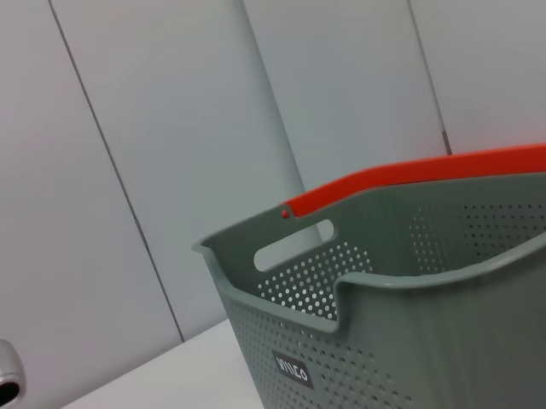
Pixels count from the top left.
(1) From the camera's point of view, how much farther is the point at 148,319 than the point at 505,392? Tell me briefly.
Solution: By about 59.4cm.
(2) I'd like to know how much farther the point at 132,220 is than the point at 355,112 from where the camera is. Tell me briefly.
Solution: I'd say 13.8cm.
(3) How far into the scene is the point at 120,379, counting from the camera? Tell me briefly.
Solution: Depth: 78.8cm.
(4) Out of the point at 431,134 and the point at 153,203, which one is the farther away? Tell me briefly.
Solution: That would be the point at 153,203.
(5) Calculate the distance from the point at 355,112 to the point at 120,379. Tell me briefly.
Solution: roughly 52.6cm
